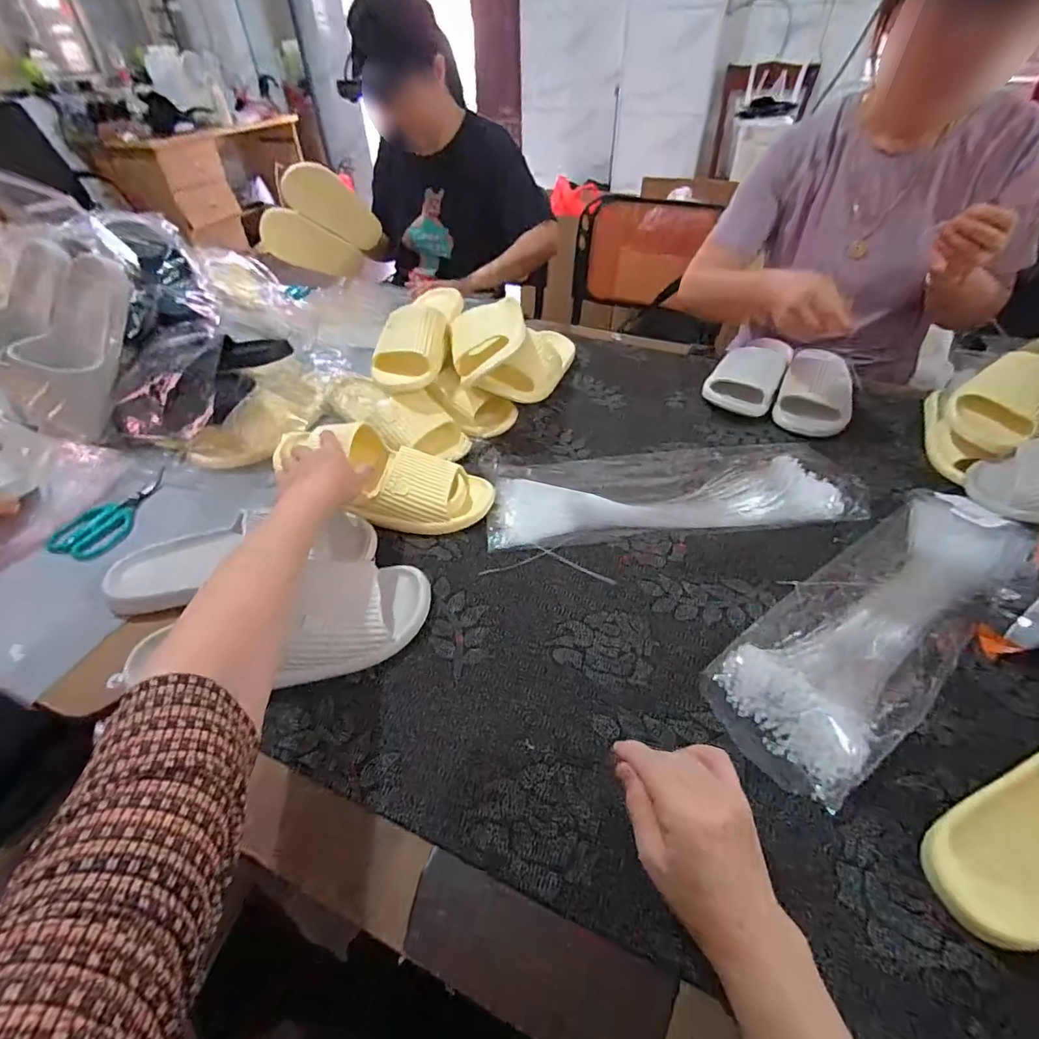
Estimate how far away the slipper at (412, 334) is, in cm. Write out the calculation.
Edge pixels: (438, 288), (397, 392)
Actual span across the line of sight ≈ 17.2 cm
Span in pixels = √((438 - 397)² + (392 - 288)²) = 112 px
Focal length ≈ 500 px
Depth = focal length × actual span / span in pixels = 500 × 17.2 / 112 = 76.8 cm
